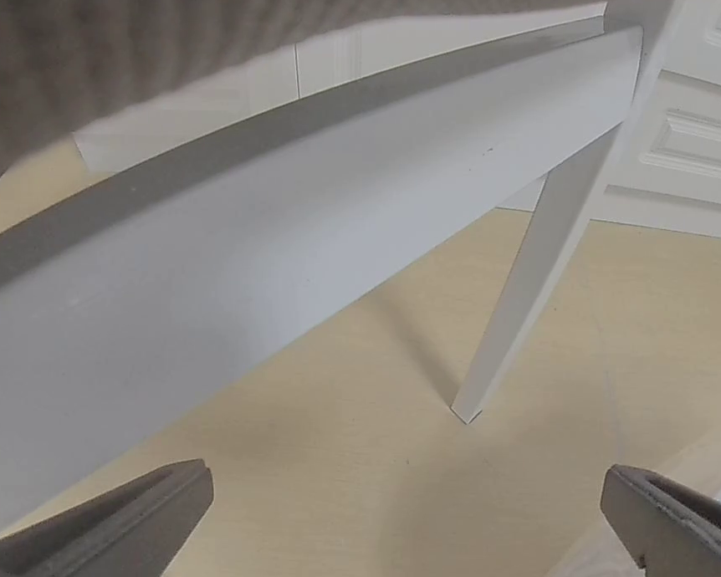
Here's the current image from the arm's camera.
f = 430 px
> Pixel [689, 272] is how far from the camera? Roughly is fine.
The camera is 55 centimetres from pixel [689, 272].
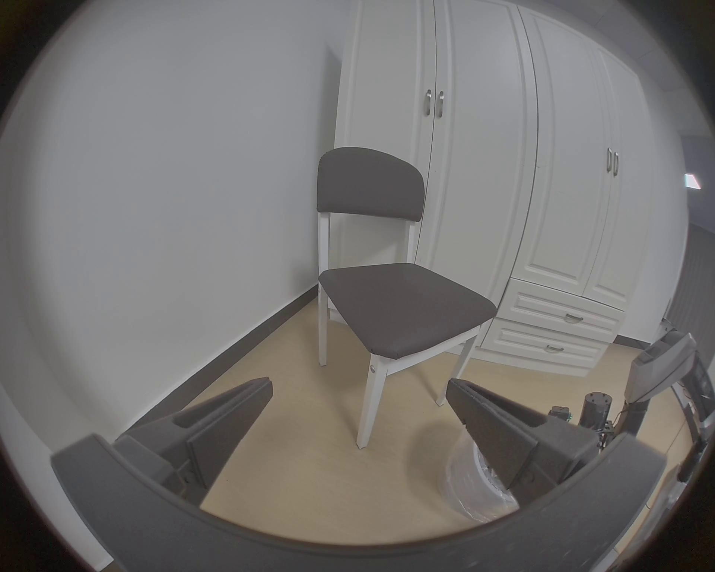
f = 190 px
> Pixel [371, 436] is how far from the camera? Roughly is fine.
The camera is 51 centimetres from pixel [371, 436].
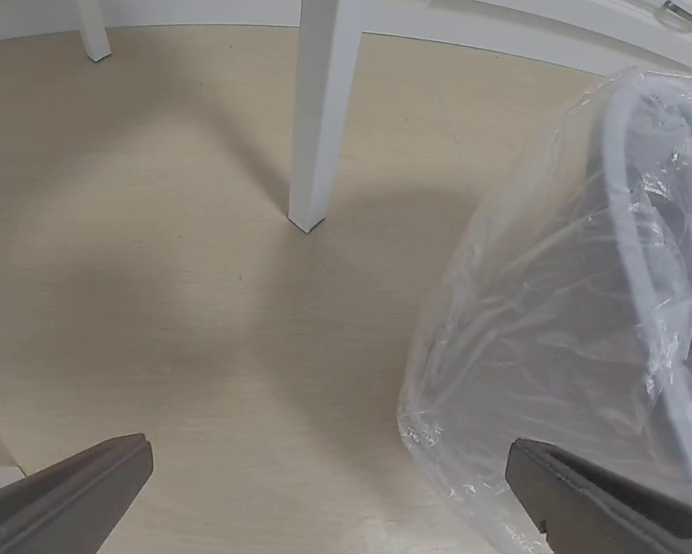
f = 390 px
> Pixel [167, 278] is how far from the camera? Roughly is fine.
The camera is 32 centimetres from pixel [167, 278].
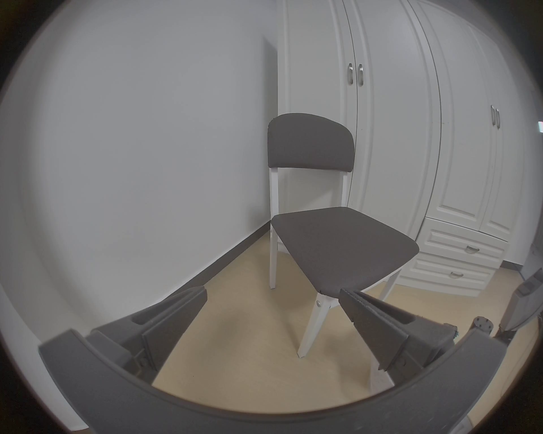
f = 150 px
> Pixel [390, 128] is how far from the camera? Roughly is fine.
The camera is 46 centimetres from pixel [390, 128].
